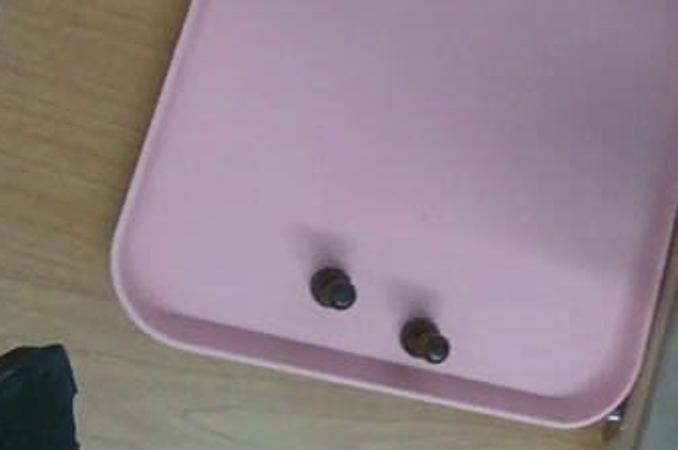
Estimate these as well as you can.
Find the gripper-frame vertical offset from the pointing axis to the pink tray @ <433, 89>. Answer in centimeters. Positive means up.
-5.7
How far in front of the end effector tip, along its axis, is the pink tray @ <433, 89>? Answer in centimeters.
22.9
